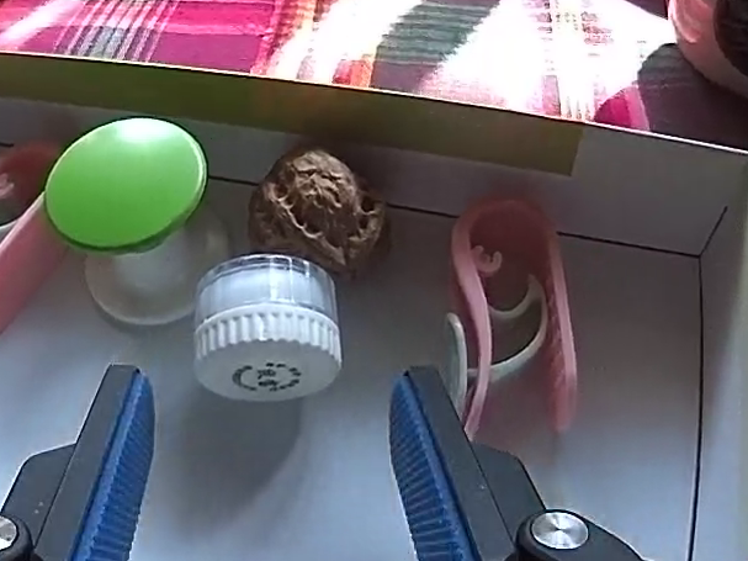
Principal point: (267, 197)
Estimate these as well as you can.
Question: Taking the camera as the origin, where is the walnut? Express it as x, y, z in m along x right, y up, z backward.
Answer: 0.010, -0.002, -0.141

